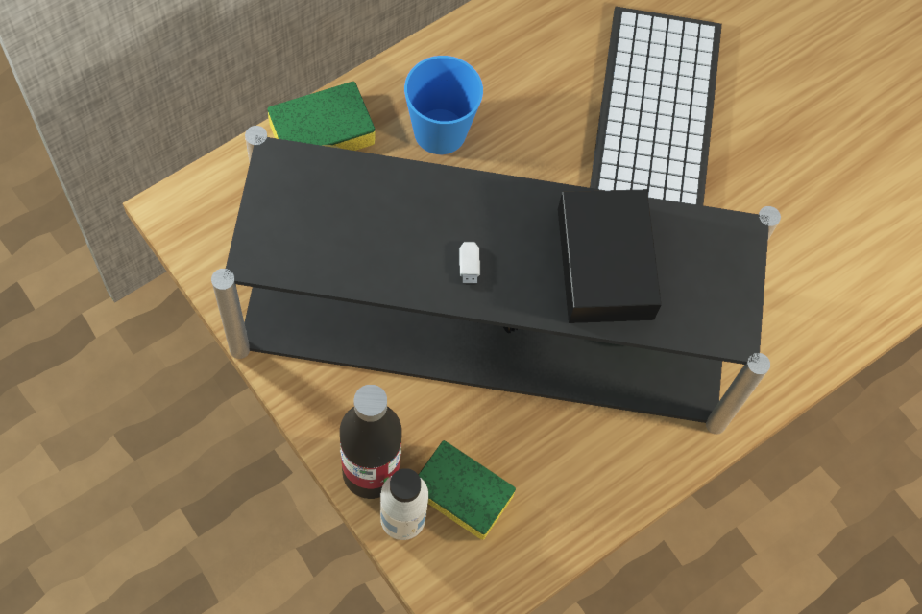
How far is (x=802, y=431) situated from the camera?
7.721 feet

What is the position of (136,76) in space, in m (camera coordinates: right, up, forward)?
(-0.418, 0.298, 1.881)

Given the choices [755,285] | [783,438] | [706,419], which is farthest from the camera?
[783,438]

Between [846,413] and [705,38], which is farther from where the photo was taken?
[846,413]

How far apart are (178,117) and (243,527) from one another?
2.109 ft

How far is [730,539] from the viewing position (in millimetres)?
2278

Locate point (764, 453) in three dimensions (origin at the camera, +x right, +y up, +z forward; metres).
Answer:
(0.487, -0.235, 2.335)

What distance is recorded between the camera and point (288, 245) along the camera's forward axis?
4.631ft

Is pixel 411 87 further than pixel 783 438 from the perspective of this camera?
No

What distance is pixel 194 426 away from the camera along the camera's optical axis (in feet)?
7.544

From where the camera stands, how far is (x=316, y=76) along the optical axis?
2.179m

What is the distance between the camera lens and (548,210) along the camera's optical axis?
4.730 feet

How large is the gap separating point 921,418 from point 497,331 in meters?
1.071

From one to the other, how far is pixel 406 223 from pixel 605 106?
37.9 cm

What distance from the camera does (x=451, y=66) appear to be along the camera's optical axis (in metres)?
1.625

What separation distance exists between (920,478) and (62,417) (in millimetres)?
1366

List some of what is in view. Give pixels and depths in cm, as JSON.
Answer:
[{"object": "box", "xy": [608, 256], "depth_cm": 138.2}, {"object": "keyboard", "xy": [657, 106], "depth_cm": 169.9}]

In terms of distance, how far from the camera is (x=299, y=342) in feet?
5.145
